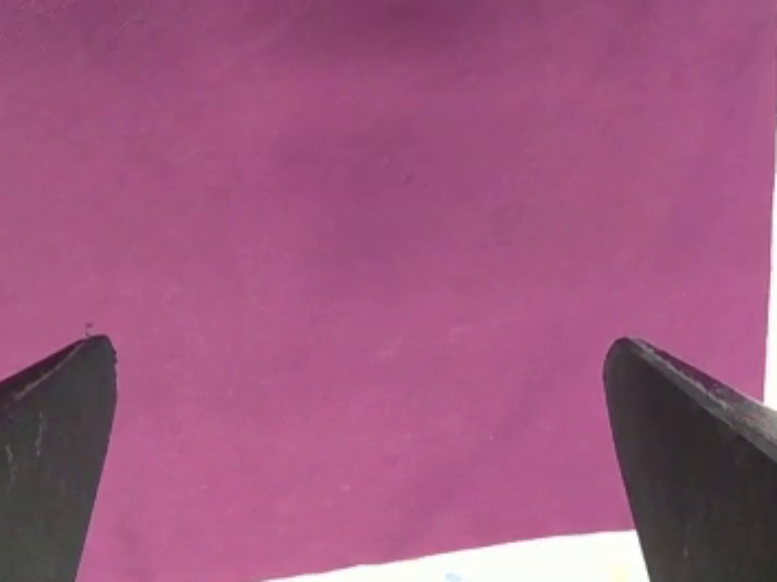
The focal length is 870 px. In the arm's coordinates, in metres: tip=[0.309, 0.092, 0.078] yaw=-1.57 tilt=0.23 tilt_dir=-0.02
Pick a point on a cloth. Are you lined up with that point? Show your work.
Cloth: pixel (317, 58)
Spot straight below the gripper: (360, 155)
Offset right in the image ≈ -0.010 m
Offset up in the image ≈ 0.025 m
Image right, in the arm's axes = (cos(yaw), sin(yaw)) = (cos(-1.57), sin(-1.57)) = (0.001, -1.000)
Image up, in the arm's axes = (-sin(yaw), cos(yaw)) = (1.000, 0.001)
Move = offset right * image right + offset up * image up = -0.010 * (0.001, -1.000) + 0.025 * (1.000, 0.001) = (0.025, 0.010) m
New position = tip + move = (0.309, 0.092) + (0.025, 0.010) = (0.334, 0.102) m
Length of the move = sqrt(0.025^2 + 0.010^2) = 0.027 m
Lined up (within 0.02 m)? 0.027 >= 0.02, so no
